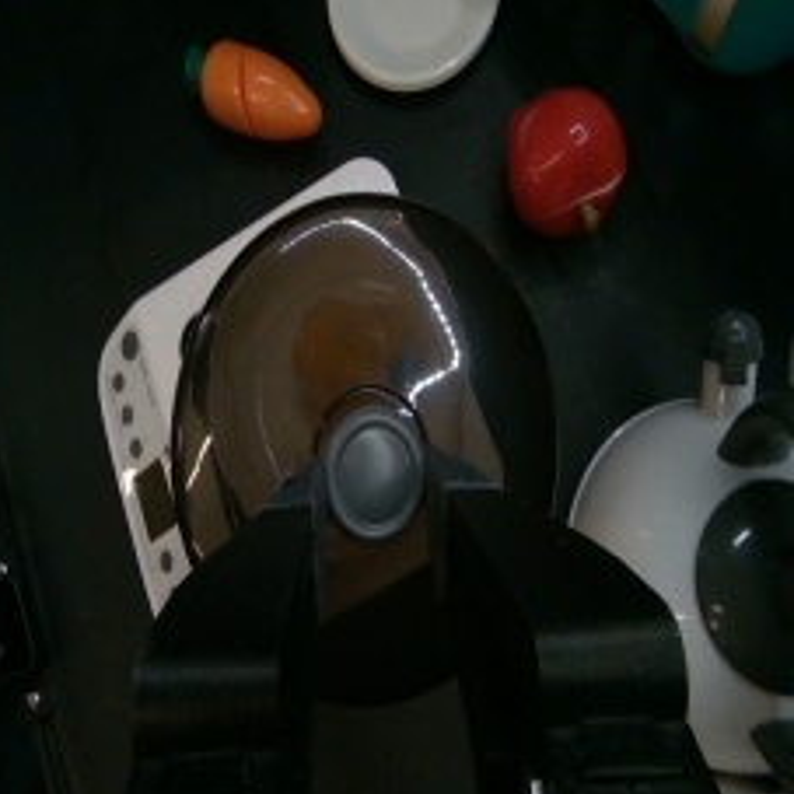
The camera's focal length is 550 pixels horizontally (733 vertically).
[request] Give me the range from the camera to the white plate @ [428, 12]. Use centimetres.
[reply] 32.3 cm
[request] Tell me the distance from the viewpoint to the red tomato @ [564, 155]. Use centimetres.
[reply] 26.1 cm
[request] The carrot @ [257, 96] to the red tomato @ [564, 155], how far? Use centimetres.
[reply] 16.7 cm
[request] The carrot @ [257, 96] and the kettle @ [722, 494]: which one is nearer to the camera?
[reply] The kettle
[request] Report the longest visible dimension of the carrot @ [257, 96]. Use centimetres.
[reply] 9.0 cm
